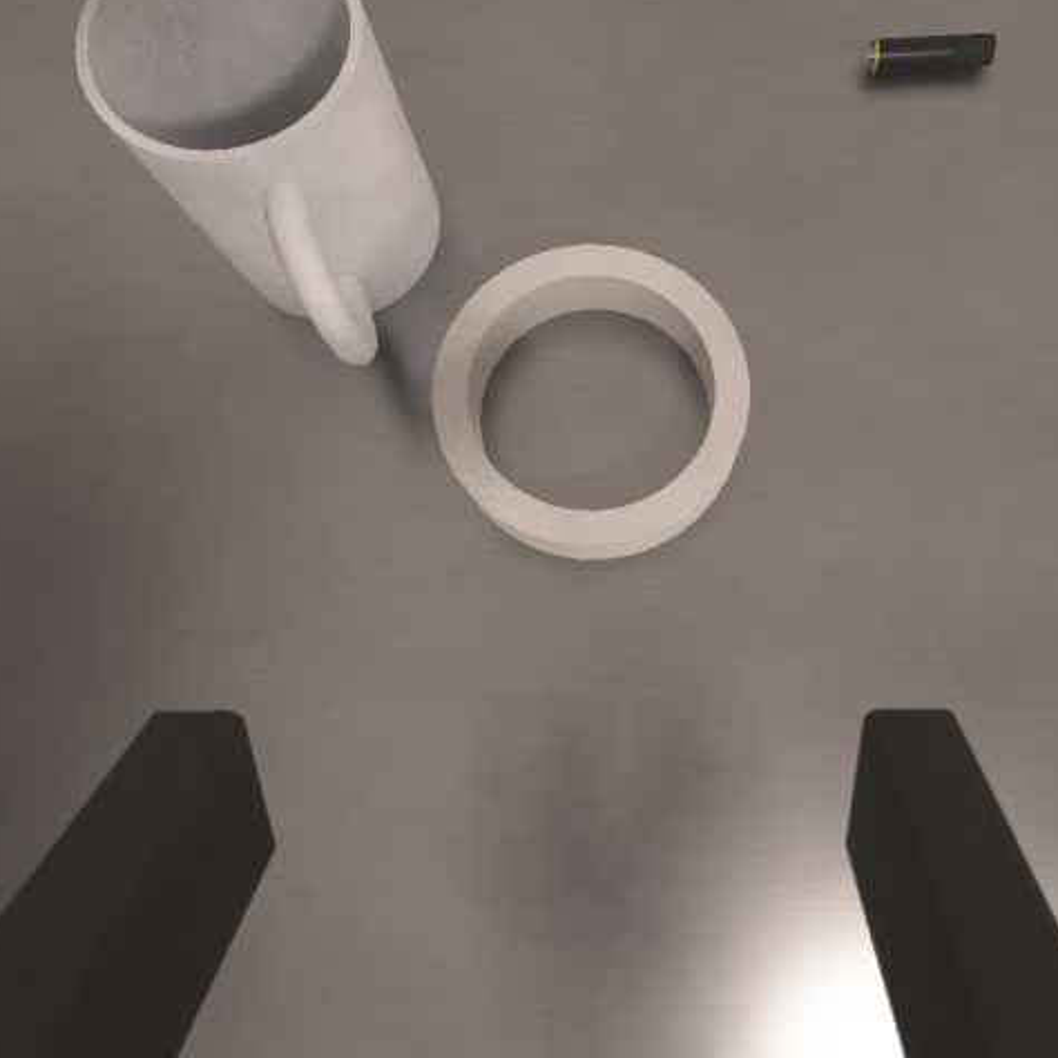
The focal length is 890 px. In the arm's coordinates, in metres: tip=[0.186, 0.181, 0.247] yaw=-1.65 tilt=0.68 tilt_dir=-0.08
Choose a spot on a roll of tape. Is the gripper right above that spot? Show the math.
Roll of tape: at (590, 291)
Where the gripper would land if lowered vertically: (604, 738)
Error right in the picture ≈ -0.005 m
Error up in the picture ≈ 0.142 m
Picture right, in the arm's axes = (cos(yaw), sin(yaw)) = (cos(-1.65), sin(-1.65)) = (-0.079, -0.997)
Picture up, in the arm's axes = (-sin(yaw), cos(yaw)) = (0.997, -0.079)
Move = error right × picture right + error up × picture up = -0.005 × (-0.079, -0.997) + 0.142 × (0.997, -0.079) = (0.142, -0.006) m
New position = tip + move = (0.186, 0.181) + (0.142, -0.006) = (0.328, 0.175) m
Distance to move = √(0.142² + (-0.006)²) = 0.142 m
Lined up (within 0.02 m)? 0.142 ≥ 0.02, so no
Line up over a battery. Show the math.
Battery: at (929, 52)
Where the gripper would land if lowered vertically: (604, 738)
Error right in the picture ≈ 0.113 m
Error up in the picture ≈ 0.236 m
Picture right, in the arm's axes = (cos(yaw), sin(yaw)) = (cos(-1.65), sin(-1.65)) = (-0.079, -0.997)
Picture up, in the arm's axes = (-sin(yaw), cos(yaw)) = (0.997, -0.079)
Move = error right × picture right + error up × picture up = 0.113 × (-0.079, -0.997) + 0.236 × (0.997, -0.079) = (0.226, -0.131) m
New position = tip + move = (0.186, 0.181) + (0.226, -0.131) = (0.412, 0.050) m
Distance to move = √(0.226² + (-0.131)²) = 0.261 m
Lined up to begin with (within 0.02 m)? 0.261 ≥ 0.02, so no
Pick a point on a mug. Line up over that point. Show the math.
Mug: at (246, 94)
Where the gripper would land if lowered vertically: (604, 738)
Error right in the picture ≈ -0.114 m
Error up in the picture ≈ 0.199 m
Picture right, in the arm's axes = (cos(yaw), sin(yaw)) = (cos(-1.65), sin(-1.65)) = (-0.079, -0.997)
Picture up, in the arm's axes = (-sin(yaw), cos(yaw)) = (0.997, -0.079)
Move = error right × picture right + error up × picture up = -0.114 × (-0.079, -0.997) + 0.199 × (0.997, -0.079) = (0.207, 0.098) m
New position = tip + move = (0.186, 0.181) + (0.207, 0.098) = (0.393, 0.279) m
Distance to move = √(0.207² + 0.098²) = 0.229 m
Lined up to begin with (within 0.02 m)? 0.229 ≥ 0.02, so no
